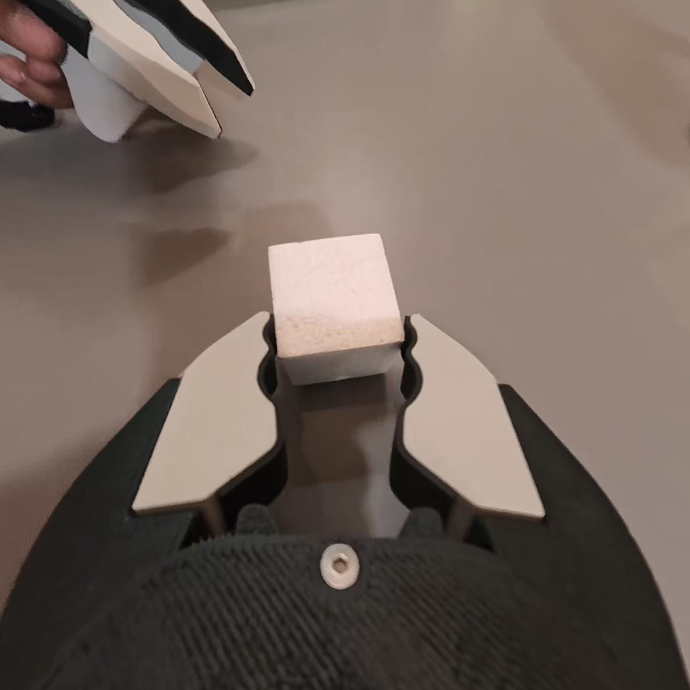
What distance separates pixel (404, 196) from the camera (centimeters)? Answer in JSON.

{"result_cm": 21.1}

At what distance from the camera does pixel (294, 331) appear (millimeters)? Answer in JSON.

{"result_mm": 122}

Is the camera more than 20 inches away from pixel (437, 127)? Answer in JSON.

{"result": false}

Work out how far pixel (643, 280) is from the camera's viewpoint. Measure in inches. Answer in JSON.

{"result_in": 7.7}

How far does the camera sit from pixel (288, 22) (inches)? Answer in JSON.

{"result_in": 10.5}

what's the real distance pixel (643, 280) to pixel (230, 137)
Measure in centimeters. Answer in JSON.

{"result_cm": 27.4}

